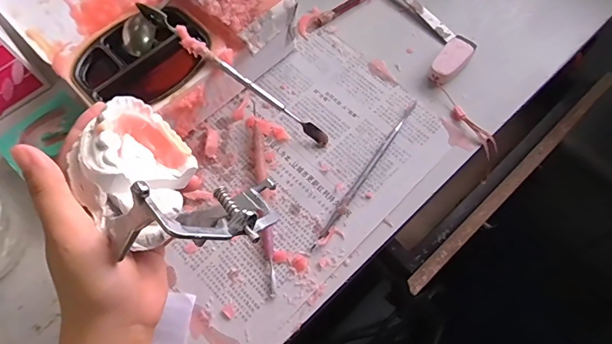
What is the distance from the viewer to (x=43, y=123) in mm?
360

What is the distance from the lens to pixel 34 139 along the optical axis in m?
0.348

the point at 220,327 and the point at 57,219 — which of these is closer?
the point at 57,219

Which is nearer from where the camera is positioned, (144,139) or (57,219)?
(57,219)

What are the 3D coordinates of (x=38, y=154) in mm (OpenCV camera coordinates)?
(-142, -10, 214)

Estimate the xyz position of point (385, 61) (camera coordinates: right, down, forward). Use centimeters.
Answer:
(7.9, -11.1, 40.1)

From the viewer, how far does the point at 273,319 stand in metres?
0.305

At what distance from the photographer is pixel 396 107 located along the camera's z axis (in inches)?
14.92

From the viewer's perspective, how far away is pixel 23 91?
37.9 centimetres

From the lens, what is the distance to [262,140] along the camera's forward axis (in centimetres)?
36.0

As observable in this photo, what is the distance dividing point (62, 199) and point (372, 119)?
0.257 metres

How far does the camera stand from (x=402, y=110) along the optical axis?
14.85 inches

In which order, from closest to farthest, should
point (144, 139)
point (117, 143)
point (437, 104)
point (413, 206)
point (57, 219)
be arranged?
1. point (57, 219)
2. point (117, 143)
3. point (144, 139)
4. point (413, 206)
5. point (437, 104)

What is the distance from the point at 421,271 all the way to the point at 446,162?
0.123 meters

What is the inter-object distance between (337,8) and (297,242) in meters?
0.250

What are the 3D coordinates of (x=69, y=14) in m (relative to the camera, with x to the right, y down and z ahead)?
(-0.222, -0.148, 0.377)

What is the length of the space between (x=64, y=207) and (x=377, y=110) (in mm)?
265

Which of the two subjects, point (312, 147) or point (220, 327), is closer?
point (220, 327)

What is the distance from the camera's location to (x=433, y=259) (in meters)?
0.416

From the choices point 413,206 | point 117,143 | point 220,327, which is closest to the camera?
point 117,143

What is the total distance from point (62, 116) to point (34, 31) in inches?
3.20

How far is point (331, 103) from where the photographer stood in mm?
382

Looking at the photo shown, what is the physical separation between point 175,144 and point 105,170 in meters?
0.053
